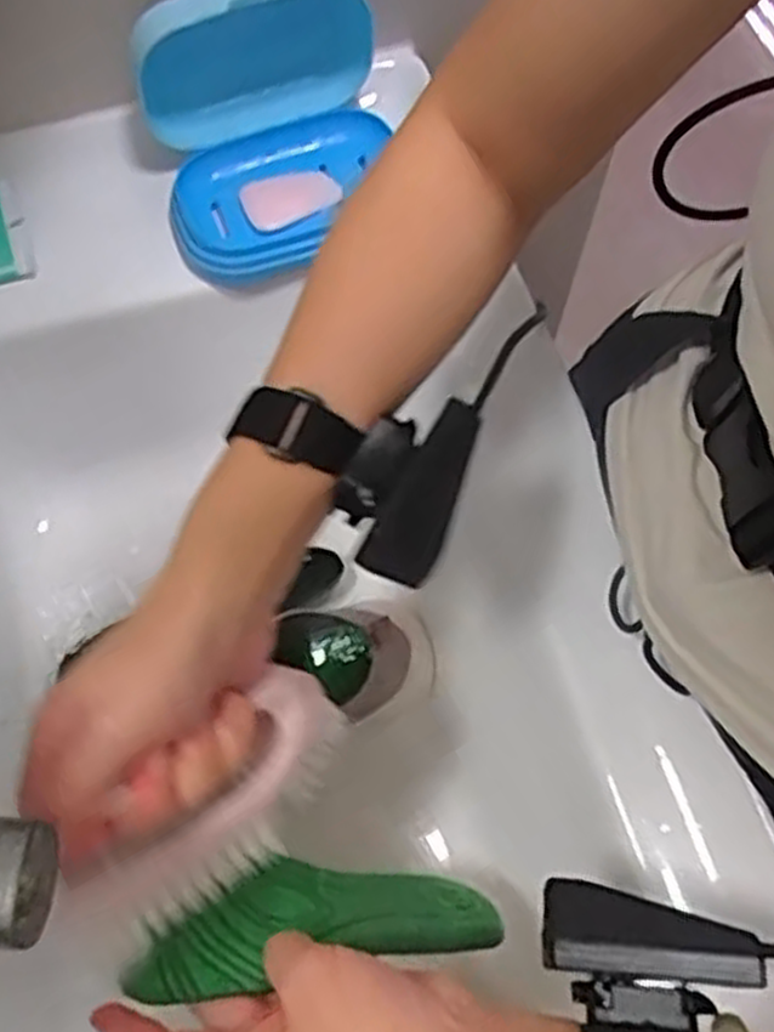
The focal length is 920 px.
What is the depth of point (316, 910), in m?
0.374
